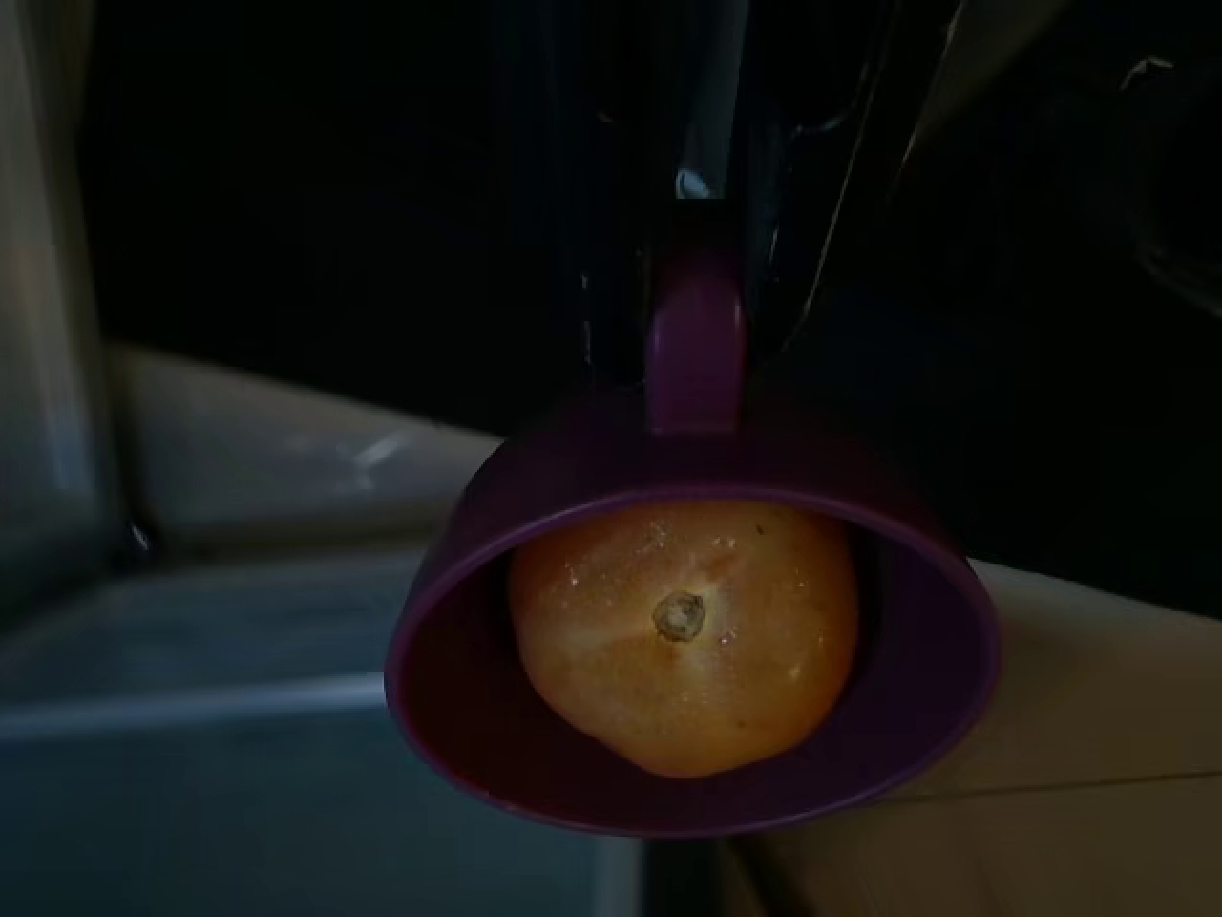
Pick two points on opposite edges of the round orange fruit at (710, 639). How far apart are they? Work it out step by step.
Real size ≈ 6.2 cm
Edges: (518, 639), (856, 639)
Size in the image = 856 - 518 = 338 px
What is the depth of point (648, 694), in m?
0.135
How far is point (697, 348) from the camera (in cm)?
8.4
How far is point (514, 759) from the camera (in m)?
0.154
